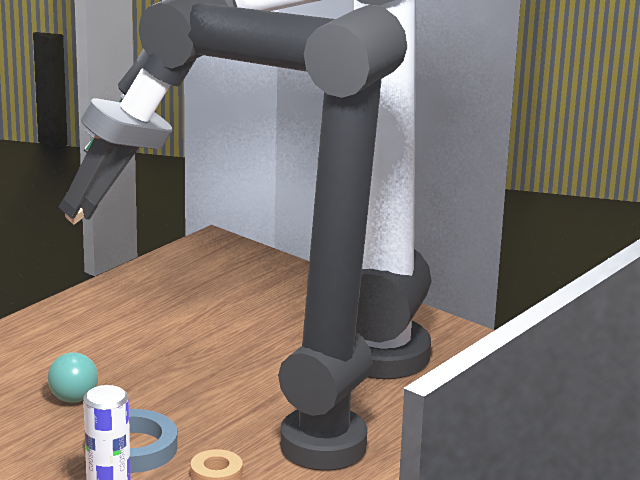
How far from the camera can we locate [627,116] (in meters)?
4.937

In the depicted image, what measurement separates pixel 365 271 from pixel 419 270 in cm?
9.2

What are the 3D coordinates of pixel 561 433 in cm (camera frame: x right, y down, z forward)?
(23.0, 18.4, 156.1)

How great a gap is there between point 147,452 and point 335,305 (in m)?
0.303

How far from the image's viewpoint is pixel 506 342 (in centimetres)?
141.9

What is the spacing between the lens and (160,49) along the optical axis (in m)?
2.075

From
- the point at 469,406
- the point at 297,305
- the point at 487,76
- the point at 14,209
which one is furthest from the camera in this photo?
the point at 14,209

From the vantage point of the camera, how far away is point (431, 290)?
3.666 meters

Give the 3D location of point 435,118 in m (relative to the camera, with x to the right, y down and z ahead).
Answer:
(0.245, -0.257, 3.474)

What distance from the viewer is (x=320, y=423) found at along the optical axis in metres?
2.045

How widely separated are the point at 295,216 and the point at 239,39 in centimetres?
122.5

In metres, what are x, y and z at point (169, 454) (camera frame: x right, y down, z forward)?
(-0.189, 0.269, 2.057)

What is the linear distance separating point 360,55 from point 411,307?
516 millimetres

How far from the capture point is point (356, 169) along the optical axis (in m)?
1.895

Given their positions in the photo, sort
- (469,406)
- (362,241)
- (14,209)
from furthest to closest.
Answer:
1. (14,209)
2. (362,241)
3. (469,406)

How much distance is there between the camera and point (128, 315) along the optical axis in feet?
7.929

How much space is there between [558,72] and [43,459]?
315.4 centimetres

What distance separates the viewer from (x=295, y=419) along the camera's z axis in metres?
2.093

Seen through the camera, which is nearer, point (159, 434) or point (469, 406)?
point (469, 406)

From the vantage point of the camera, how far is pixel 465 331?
2400 millimetres

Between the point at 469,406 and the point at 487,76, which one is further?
the point at 487,76

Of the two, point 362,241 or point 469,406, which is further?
point 362,241
